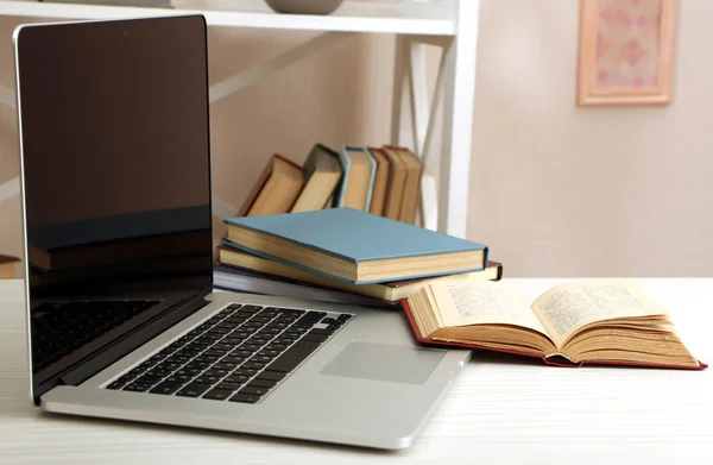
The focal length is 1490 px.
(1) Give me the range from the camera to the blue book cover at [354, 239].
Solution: 122.3 centimeters
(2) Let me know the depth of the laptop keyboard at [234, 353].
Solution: 104.8 centimeters
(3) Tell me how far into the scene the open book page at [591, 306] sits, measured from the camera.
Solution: 112.5 centimeters
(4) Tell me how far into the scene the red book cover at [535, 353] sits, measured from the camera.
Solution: 108.1 centimeters
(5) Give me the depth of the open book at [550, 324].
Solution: 113.2 centimeters
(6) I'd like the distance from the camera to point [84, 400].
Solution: 95.9 centimeters
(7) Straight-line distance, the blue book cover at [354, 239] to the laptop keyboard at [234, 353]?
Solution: 21.0 centimeters
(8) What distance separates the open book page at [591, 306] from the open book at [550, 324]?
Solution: 3.4 centimeters
